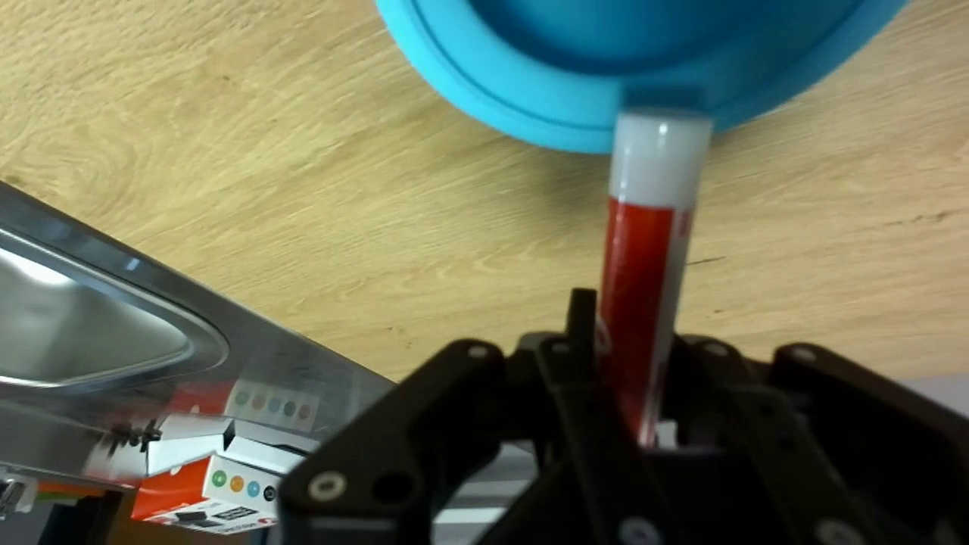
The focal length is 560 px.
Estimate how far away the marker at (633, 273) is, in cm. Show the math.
Actual span ~ 1.7 cm
Endpoints: (603, 268), (680, 283)
Apparent span = sqrt((680 - 603)**2 + (283 - 268)**2) = 78 px
Depth = focal length * actual span / apparent span = 560 * 1.7 / 78 = 12.2 cm
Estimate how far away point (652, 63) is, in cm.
12.6
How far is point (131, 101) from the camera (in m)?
0.225
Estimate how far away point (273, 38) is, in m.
0.197
